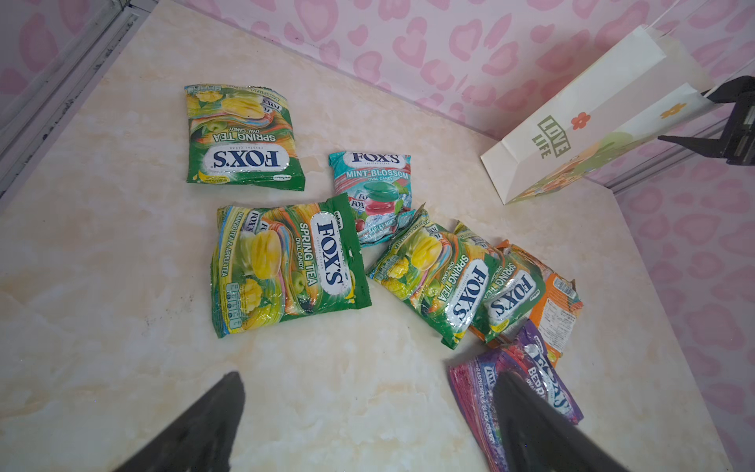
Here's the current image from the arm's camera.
(1) Relative to the purple pouch at (528, 341), is steering to the left a move away from or toward it?
Solution: away from
(2) If you swept your eyes down from the top edge of the picture, which of the purple pouch at (528, 341) or the green-yellow snack pouch at (242, 150) would you come to first?
Solution: the green-yellow snack pouch
(3) Measuring each object's horizontal distance from the right edge of the image, which is farther, the purple pouch at (528, 341) or the green-yellow snack pouch at (242, 150)?
Solution: the green-yellow snack pouch
